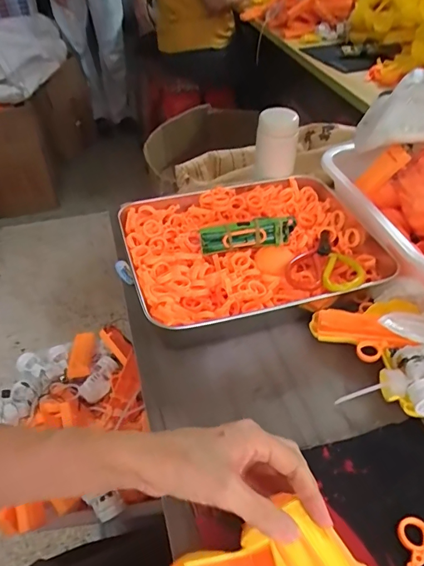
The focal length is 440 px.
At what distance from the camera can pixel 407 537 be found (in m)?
0.346

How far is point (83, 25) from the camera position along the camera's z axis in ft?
6.953

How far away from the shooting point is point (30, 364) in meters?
0.696

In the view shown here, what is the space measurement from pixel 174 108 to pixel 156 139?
1.045ft

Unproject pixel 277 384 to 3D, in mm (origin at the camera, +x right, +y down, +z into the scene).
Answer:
(68, 104, 456)

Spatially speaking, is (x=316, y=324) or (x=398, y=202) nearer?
(x=316, y=324)

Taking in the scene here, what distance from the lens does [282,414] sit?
426 mm

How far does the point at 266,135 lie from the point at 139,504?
0.524 m

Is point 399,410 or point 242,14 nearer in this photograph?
point 399,410

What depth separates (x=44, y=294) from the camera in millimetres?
1598

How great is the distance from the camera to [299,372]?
471 millimetres

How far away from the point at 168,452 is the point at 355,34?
1480 mm

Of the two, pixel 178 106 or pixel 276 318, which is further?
pixel 178 106

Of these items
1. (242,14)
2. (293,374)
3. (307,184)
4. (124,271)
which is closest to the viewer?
(293,374)

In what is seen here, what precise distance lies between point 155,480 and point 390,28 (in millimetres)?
1439

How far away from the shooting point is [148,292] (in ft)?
1.651

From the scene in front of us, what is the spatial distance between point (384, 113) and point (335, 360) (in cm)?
33.5

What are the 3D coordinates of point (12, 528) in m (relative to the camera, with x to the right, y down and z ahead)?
(-0.236, 0.290, 0.523)

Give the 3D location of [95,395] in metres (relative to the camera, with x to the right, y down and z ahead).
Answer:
(-0.176, 0.170, 0.668)

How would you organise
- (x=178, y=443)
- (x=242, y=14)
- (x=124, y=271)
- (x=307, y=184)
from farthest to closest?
1. (x=242, y=14)
2. (x=307, y=184)
3. (x=124, y=271)
4. (x=178, y=443)

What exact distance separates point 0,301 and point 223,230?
1300 millimetres

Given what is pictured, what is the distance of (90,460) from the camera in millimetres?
308

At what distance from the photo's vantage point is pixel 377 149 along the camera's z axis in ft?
2.001
